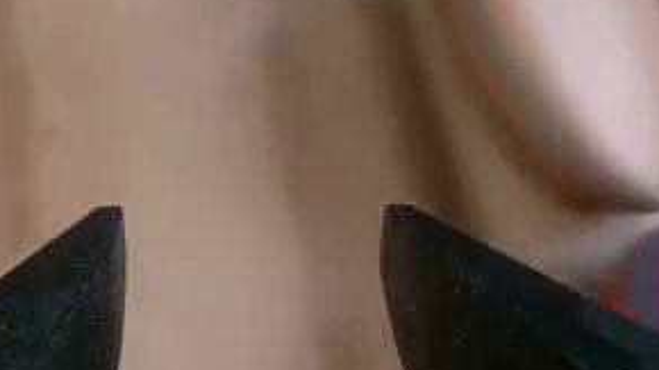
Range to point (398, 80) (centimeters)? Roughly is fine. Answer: That's 39 centimeters.
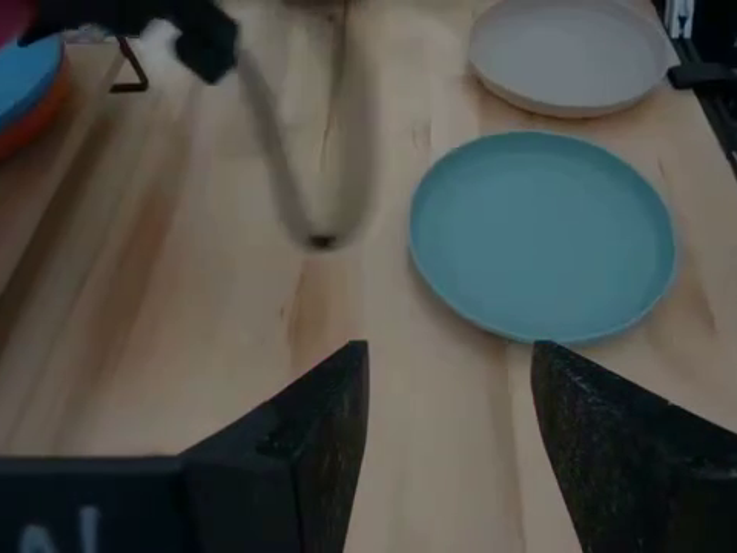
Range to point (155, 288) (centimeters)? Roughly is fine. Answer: That's 37 centimeters.
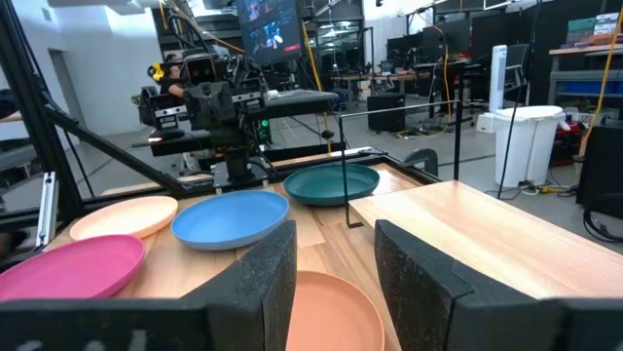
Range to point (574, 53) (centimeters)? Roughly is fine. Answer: That's 334 centimeters.
